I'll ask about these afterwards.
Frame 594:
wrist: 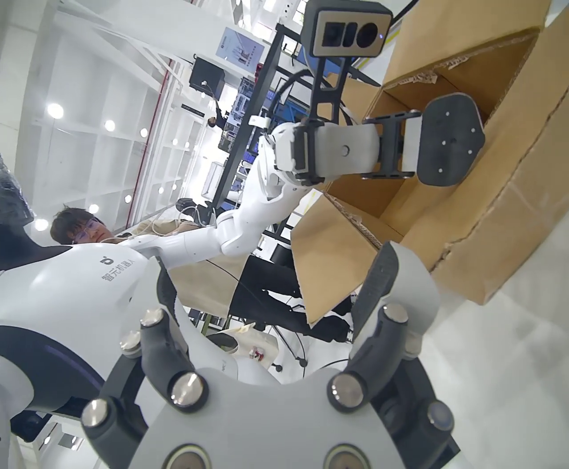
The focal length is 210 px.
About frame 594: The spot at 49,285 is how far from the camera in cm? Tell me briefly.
I'd say 28.4 cm.
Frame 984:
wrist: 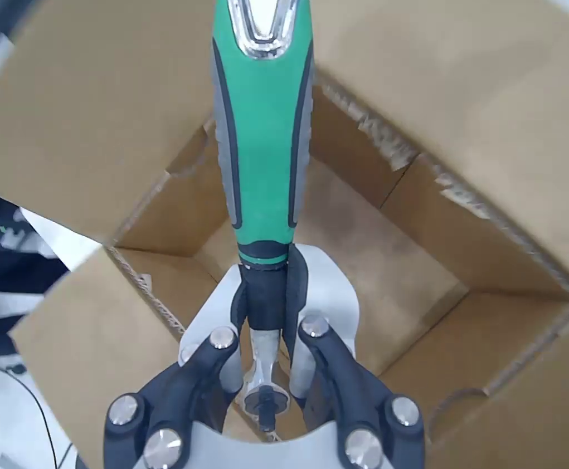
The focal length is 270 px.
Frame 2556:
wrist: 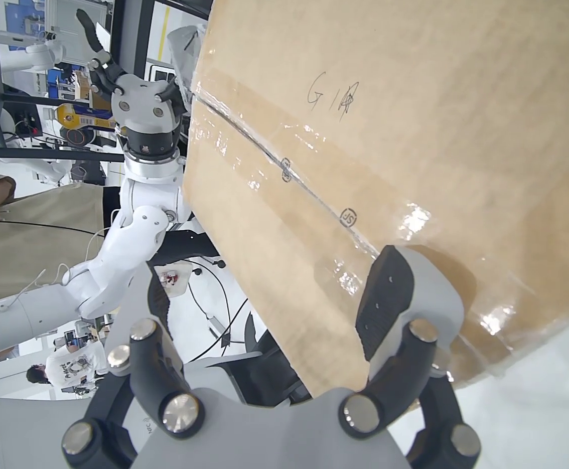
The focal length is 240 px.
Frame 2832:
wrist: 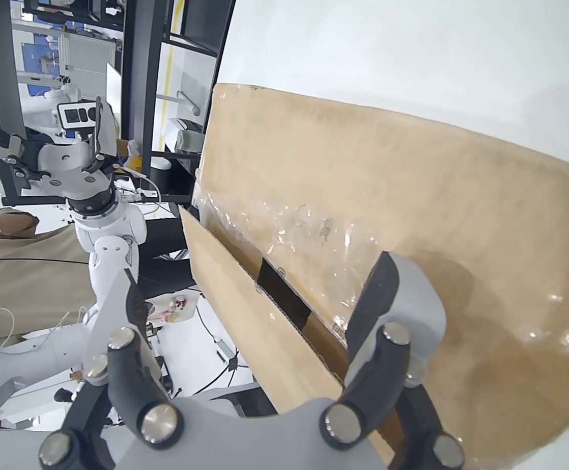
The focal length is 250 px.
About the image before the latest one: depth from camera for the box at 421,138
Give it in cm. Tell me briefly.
The depth is 11.0 cm.
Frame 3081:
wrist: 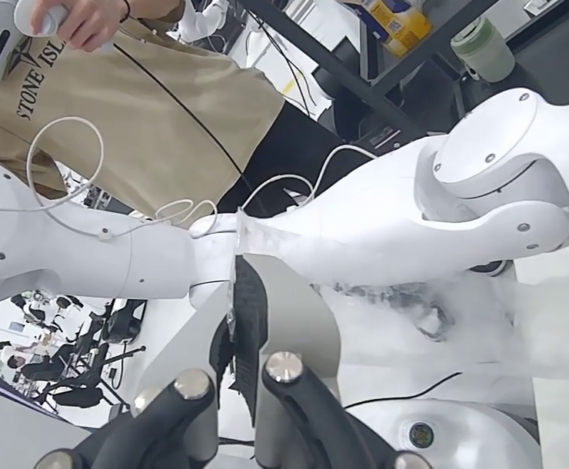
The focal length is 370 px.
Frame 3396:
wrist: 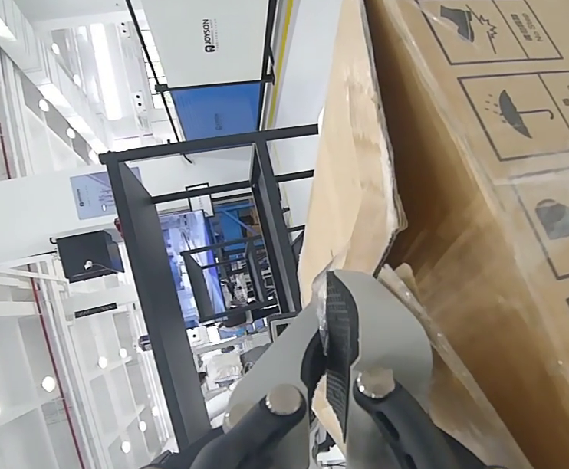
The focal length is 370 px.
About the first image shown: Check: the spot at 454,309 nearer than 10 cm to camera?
No.
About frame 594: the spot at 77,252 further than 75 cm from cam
No.
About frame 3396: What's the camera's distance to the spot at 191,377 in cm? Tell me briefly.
The spot at 191,377 sits about 93.3 cm away.
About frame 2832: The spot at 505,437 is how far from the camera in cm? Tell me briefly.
Around 9.0 cm.
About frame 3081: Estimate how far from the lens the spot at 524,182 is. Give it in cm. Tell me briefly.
Its depth is about 22.7 cm.
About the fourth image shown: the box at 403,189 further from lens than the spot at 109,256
No.
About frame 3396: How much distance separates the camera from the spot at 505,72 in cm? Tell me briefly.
It's roughly 10.9 cm from the lens.
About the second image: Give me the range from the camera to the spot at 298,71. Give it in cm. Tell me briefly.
Somewhere near 7.3 cm.
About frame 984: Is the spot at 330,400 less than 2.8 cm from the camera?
No.
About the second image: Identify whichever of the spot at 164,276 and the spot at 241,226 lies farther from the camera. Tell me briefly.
The spot at 164,276.
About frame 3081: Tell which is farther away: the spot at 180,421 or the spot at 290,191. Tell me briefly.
the spot at 290,191
